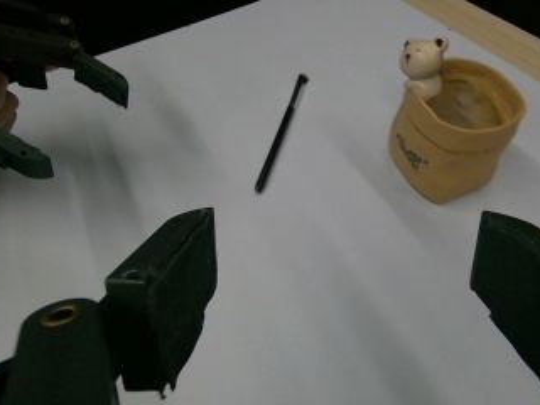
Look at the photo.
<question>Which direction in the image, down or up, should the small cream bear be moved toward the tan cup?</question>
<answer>Down.</answer>
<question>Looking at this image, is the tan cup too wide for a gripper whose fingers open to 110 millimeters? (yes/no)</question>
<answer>No.</answer>
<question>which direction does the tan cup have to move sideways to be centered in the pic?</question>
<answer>Left.</answer>
